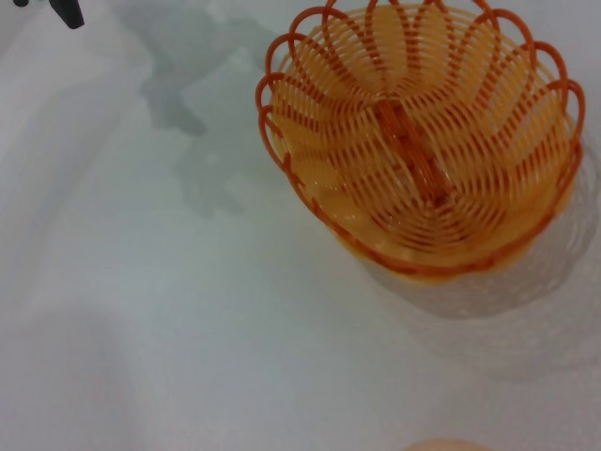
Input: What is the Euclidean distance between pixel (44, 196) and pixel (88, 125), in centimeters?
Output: Approx. 6.2 cm.
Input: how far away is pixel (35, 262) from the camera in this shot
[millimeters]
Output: Approx. 338 mm.
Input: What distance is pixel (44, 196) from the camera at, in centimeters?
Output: Approx. 36.7 cm.
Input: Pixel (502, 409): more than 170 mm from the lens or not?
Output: Yes.
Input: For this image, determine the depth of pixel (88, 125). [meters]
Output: Approx. 0.398 m.
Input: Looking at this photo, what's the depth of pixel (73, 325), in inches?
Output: Approx. 12.2 in.
